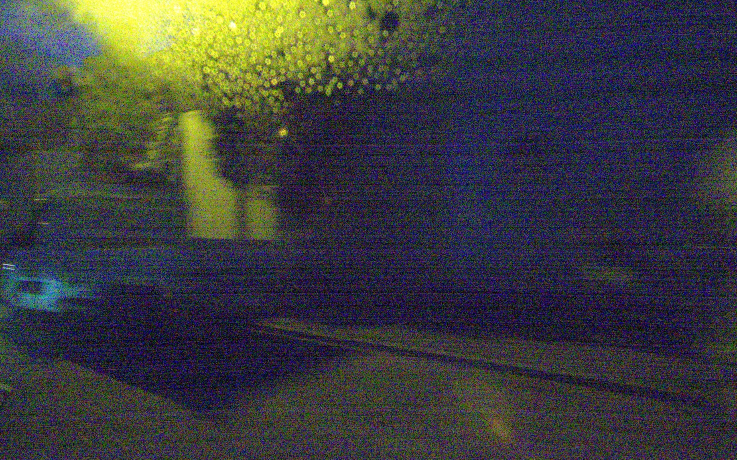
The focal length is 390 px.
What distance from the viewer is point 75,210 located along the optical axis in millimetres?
6034

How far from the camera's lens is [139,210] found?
6869 millimetres

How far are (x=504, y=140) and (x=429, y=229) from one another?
2519mm

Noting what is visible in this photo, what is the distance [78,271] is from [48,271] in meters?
1.37

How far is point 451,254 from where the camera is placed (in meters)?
9.20

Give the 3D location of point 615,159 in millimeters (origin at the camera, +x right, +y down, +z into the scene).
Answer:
(4642, -1267, 7479)

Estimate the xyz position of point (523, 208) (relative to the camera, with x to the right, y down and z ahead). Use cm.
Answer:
(327, -45, 835)

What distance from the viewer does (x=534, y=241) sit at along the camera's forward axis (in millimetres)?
8194

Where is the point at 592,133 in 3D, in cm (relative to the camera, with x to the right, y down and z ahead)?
(434, -179, 771)

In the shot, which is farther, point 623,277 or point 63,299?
point 63,299

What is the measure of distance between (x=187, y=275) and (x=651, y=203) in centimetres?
779

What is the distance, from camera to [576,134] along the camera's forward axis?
787 centimetres

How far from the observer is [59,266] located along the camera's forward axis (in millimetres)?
6096

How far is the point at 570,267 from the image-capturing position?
7885 millimetres

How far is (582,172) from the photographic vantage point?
778 centimetres

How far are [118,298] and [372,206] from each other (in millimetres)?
6233

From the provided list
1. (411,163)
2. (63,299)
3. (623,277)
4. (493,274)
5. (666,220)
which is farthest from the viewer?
(411,163)

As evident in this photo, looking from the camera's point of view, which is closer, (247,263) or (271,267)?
(247,263)

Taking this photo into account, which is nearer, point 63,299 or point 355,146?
point 63,299

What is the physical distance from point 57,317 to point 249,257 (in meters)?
5.05

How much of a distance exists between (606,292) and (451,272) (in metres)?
4.14

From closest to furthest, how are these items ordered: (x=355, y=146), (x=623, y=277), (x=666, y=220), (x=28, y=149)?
(x=623, y=277)
(x=666, y=220)
(x=355, y=146)
(x=28, y=149)

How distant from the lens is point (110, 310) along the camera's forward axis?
17.0 ft
